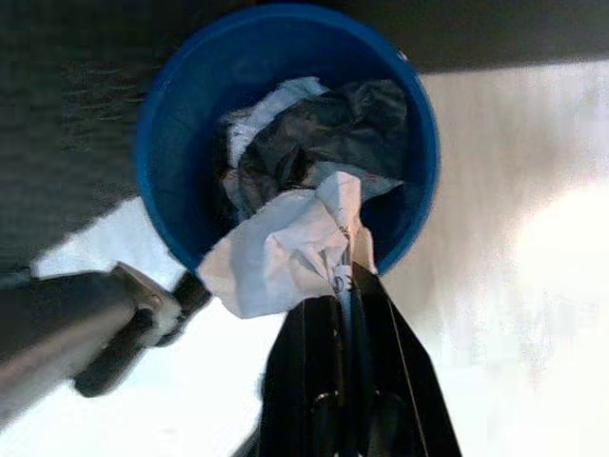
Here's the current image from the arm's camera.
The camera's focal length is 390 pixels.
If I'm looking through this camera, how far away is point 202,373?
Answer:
around 23.8 inches
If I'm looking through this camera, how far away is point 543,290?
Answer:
around 22.0 inches
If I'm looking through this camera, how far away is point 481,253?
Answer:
around 22.2 inches
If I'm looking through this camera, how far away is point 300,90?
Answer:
around 16.5 inches
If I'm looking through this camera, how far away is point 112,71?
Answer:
around 13.4 inches
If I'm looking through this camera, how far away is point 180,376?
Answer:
around 23.9 inches
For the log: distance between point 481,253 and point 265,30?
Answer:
around 16.6 inches
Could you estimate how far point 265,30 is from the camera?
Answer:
around 14.2 inches
